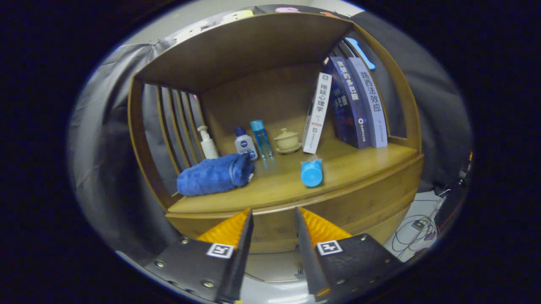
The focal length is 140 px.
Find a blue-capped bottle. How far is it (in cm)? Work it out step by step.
Pixel: (312, 172)
Endpoints: (300, 175), (323, 172)
Apparent span = sqrt((323 - 300)^2 + (175 - 172)^2) = 23 px
Real span ≈ 3.2 cm
Depth = focal length * real span / apparent span = 140 * 3.2 / 23 = 19.5 cm
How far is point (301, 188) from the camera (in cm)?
19.7
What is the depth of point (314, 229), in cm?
9.5
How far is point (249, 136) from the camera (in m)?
0.45
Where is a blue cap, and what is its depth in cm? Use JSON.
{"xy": [241, 131], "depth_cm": 43.9}
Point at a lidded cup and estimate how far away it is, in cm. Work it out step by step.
Pixel: (287, 140)
Endpoints: (275, 142), (298, 139)
Apparent span = sqrt((298 - 275)^2 + (142 - 139)^2) = 23 px
Real span ≈ 7.1 cm
Depth = focal length * real span / apparent span = 140 * 7.1 / 23 = 43.2 cm
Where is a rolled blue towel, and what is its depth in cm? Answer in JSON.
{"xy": [213, 174], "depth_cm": 24.6}
